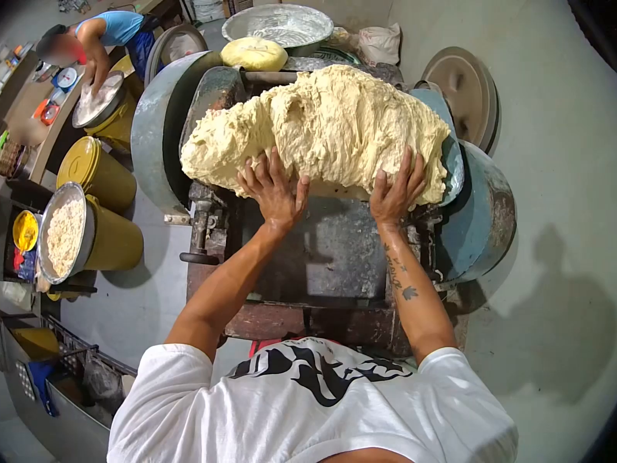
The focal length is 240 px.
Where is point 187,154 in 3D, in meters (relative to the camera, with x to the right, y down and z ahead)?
(-0.214, -0.140, 0.370)

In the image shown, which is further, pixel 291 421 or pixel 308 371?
pixel 308 371

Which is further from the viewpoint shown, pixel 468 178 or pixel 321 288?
pixel 321 288

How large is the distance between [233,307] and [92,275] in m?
1.993

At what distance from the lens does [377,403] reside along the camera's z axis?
0.579ft

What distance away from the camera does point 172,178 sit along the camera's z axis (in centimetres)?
51.3

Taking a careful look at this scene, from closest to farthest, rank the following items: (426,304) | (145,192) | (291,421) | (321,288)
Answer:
(291,421), (426,304), (145,192), (321,288)

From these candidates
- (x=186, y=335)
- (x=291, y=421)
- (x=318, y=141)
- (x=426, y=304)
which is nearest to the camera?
(x=291, y=421)

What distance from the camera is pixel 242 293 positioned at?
395 mm

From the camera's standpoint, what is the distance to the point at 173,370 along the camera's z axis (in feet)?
0.655

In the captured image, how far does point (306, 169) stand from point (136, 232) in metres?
1.432

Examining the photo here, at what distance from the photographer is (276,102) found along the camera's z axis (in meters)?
0.385

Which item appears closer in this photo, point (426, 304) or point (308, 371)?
point (308, 371)

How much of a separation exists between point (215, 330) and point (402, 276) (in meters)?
0.338

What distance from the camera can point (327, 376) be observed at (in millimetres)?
273

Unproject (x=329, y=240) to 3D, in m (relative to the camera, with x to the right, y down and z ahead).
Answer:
(0.092, 0.038, 1.021)

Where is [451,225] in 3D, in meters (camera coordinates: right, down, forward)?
(0.429, -0.020, 0.617)

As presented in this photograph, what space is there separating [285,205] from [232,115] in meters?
0.192

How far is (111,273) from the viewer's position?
53.38 inches

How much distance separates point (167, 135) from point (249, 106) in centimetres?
22.8

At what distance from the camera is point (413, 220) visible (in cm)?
61.3

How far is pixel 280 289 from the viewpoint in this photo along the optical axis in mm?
1002

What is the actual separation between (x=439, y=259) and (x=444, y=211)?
151 millimetres
